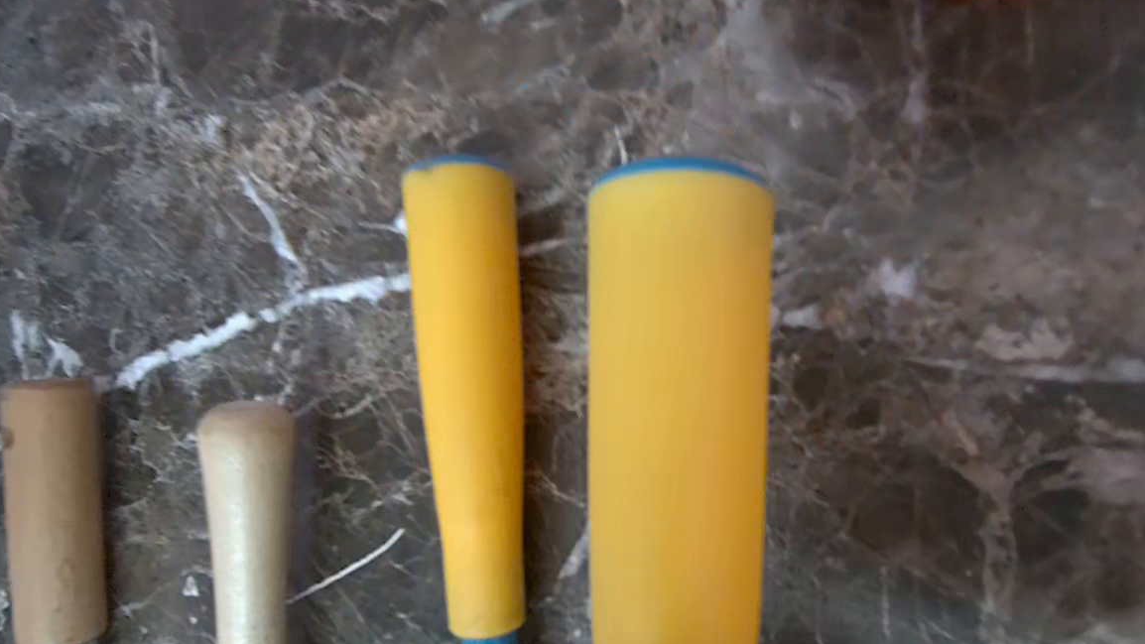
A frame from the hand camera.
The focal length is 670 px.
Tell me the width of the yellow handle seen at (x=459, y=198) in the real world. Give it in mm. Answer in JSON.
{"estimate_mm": 23}

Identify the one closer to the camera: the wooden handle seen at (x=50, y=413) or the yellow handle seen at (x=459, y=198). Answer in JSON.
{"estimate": "yellow handle"}

